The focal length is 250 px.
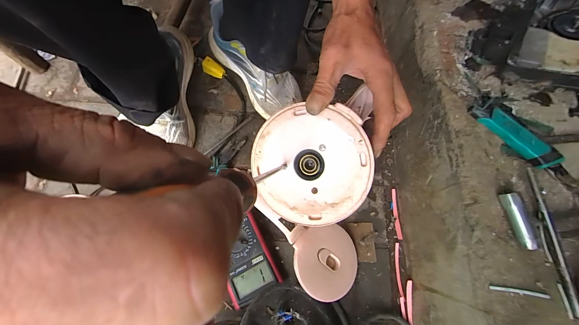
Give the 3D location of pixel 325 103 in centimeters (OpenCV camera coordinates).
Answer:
(3.8, -6.3, 26.6)

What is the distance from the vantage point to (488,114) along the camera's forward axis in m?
0.358

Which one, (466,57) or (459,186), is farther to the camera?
(466,57)

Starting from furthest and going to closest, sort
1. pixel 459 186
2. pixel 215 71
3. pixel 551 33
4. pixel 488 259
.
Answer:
pixel 215 71
pixel 551 33
pixel 459 186
pixel 488 259

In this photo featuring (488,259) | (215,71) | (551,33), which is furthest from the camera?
(215,71)

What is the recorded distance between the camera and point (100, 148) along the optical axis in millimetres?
71

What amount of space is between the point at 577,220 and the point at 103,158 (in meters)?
0.499

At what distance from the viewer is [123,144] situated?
0.075 meters

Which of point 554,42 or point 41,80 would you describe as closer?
point 554,42

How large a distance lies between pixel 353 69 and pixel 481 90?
28.6cm

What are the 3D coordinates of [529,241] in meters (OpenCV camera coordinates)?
(0.290, 0.095, 0.302)

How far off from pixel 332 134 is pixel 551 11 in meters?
0.527

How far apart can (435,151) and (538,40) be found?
235 mm

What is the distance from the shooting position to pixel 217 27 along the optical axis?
48.6 centimetres

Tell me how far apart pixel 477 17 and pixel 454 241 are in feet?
1.335

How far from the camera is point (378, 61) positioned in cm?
25.4

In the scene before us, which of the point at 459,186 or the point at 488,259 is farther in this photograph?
the point at 459,186

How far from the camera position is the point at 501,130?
358 millimetres

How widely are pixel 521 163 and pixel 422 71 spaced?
218 millimetres

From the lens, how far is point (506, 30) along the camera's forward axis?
0.409 m

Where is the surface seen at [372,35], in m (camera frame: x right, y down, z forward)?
(0.086, -0.131, 0.257)

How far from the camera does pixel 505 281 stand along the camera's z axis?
11.80 inches

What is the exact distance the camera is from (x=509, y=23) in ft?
1.370
